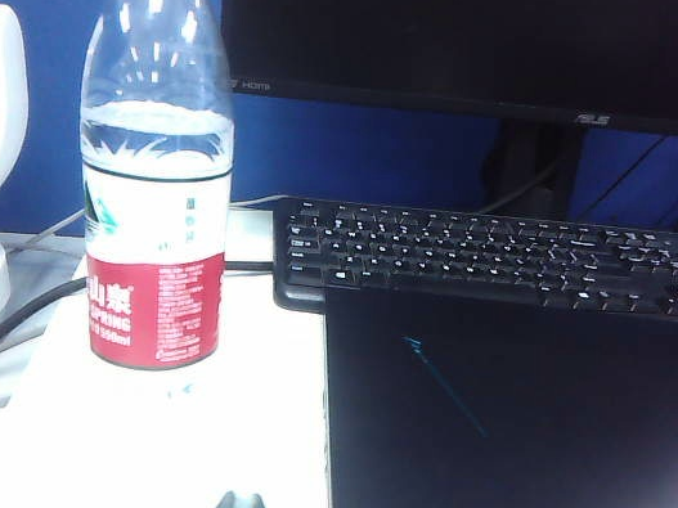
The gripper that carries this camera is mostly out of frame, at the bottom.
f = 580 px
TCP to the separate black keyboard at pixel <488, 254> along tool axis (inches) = 14.4
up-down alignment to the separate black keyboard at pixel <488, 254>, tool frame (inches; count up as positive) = -5.8
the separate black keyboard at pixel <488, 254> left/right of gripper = right
